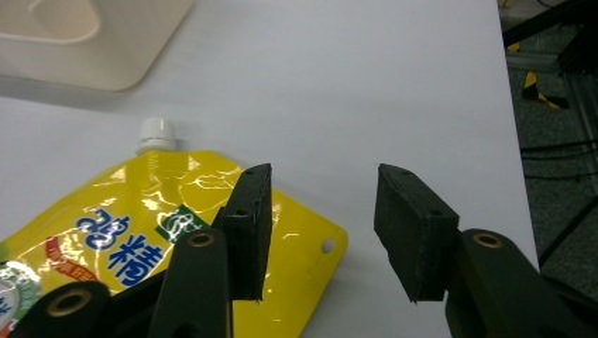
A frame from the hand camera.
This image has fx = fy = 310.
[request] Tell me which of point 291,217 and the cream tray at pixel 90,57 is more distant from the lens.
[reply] cream tray at pixel 90,57
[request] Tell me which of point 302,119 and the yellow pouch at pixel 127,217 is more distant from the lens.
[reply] point 302,119
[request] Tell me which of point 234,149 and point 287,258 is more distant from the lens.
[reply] point 234,149
